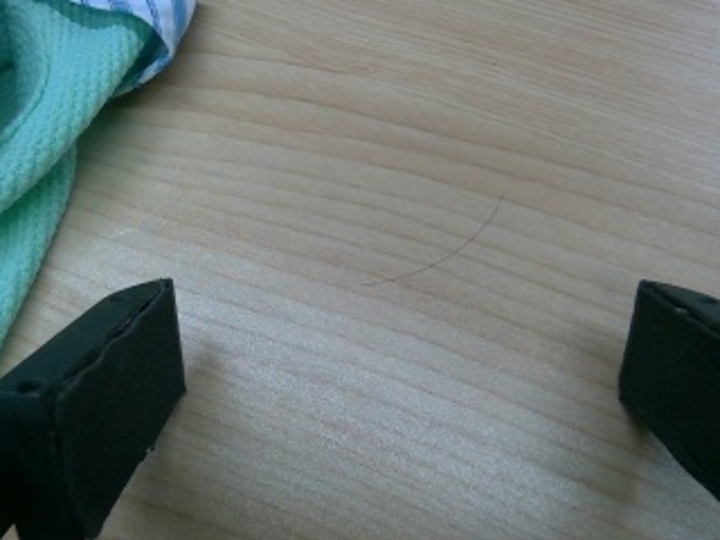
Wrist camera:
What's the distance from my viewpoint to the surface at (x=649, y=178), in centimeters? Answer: ~12 cm.
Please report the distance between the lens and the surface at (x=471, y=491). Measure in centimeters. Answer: ~9 cm.
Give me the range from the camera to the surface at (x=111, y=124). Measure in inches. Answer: ~5 in.
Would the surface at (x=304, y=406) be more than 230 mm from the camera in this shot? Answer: No.
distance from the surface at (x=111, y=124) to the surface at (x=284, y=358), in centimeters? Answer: ~8 cm.
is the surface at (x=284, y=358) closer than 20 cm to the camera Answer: Yes.
